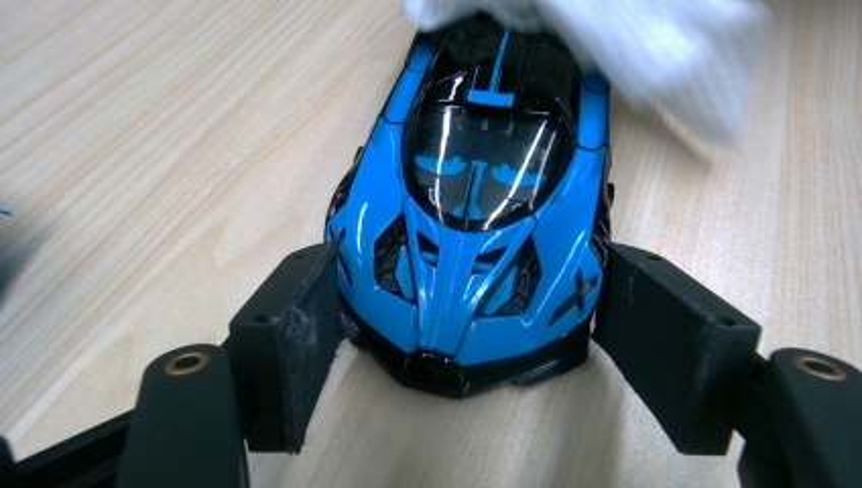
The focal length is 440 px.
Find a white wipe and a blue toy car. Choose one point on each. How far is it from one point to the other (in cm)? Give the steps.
White wipe: at (673, 49), depth ≈ 11.0 cm
Blue toy car: at (468, 226), depth ≈ 9.0 cm
Offset across the image ≈ 7.0 cm
Depth offset = 11.0 - 9.0 = 2.0 cm
Total distance = √(offset across the image² + depth offset²) = √(7.0² + 2.0²) = 7.3 cm
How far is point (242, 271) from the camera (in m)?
0.127
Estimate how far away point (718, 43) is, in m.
0.111
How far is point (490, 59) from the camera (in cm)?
10.5
